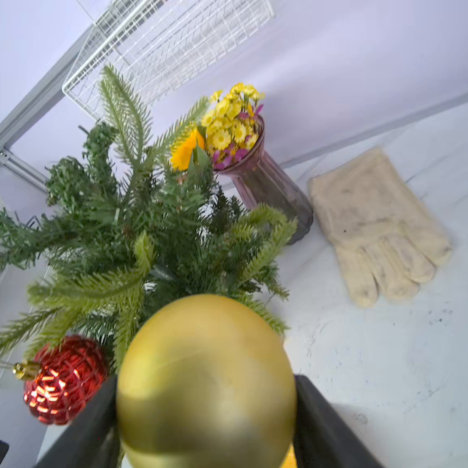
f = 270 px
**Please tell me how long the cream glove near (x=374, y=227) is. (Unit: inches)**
At its longest, the cream glove near (x=374, y=227) measures roughly 9.6 in.

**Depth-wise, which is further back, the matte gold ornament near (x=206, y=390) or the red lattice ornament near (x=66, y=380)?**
Between the matte gold ornament near (x=206, y=390) and the red lattice ornament near (x=66, y=380), the object deeper in the scene is the red lattice ornament.

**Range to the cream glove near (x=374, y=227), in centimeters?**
From where the picture was taken, the cream glove near (x=374, y=227) is about 41.7 cm away.

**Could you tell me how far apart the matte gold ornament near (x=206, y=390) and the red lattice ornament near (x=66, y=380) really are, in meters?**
The matte gold ornament near (x=206, y=390) and the red lattice ornament near (x=66, y=380) sit about 0.141 m from each other.

